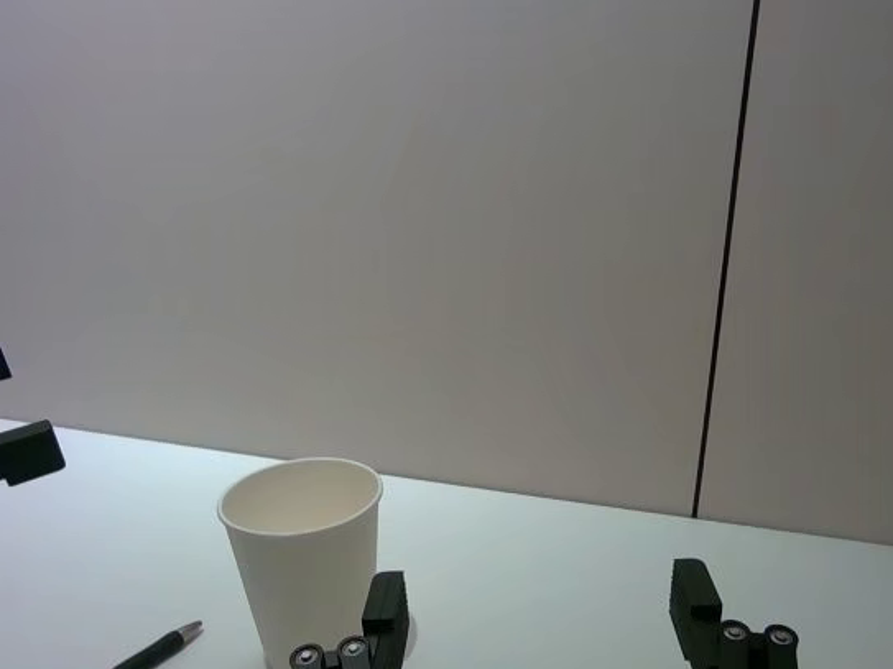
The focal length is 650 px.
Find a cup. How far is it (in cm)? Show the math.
Position in the image: (319, 558)
Endpoints: (244, 586), (375, 545)
Size in pixels = sqrt((375 - 244)^2 + (586 - 545)^2) = 137 px
Physical size: about 7.0 cm
Distance from the camera = focal length * physical size / size in pixels = 650 * 7.0 / 137 = 33.2 cm
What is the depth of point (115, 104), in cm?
55.2
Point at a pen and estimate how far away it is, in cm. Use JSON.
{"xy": [140, 666], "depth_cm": 37.6}
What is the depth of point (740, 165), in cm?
45.4
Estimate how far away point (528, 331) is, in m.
0.540
